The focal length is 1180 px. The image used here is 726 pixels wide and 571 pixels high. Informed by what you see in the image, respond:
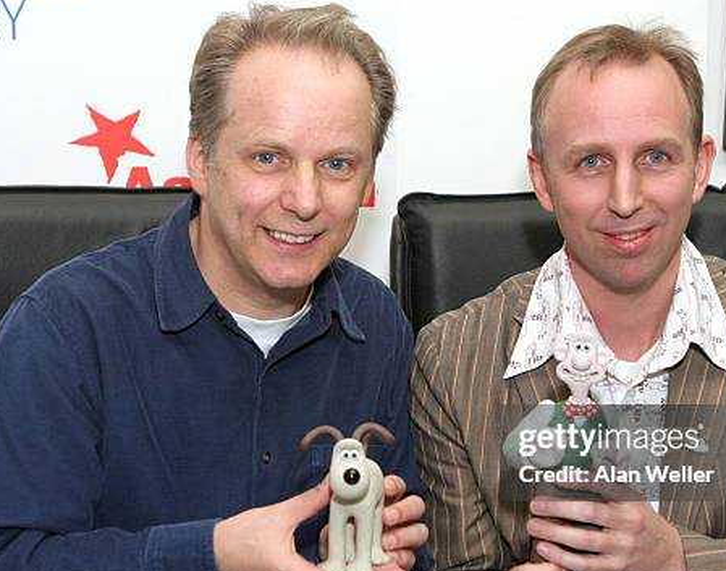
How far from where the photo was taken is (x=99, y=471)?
134 cm

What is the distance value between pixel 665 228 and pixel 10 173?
114 cm

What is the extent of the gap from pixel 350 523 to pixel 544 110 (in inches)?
24.9

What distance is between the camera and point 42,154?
2038 millimetres

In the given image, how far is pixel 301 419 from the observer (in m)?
1.41

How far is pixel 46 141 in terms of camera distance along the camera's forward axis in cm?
203

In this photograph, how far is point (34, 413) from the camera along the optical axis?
4.22ft

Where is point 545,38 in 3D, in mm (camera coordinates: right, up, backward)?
(326, 440, -2103)

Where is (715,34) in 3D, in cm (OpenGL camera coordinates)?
(64, 46, -214)

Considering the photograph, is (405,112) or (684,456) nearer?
(684,456)

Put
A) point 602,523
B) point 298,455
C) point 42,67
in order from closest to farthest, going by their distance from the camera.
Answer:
point 602,523, point 298,455, point 42,67

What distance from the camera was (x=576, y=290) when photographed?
152 cm

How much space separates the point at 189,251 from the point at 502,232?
517mm

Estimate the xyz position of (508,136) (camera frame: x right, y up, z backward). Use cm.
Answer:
(26, 27, -212)

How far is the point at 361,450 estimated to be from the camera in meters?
1.12

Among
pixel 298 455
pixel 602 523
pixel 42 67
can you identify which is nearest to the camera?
pixel 602 523

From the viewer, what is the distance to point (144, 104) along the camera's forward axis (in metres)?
2.05

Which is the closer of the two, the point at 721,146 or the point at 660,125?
the point at 660,125

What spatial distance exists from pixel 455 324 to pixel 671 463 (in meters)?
0.39

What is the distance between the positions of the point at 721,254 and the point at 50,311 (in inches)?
38.1

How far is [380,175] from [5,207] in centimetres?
73

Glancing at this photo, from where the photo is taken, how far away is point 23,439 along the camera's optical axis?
1277 mm
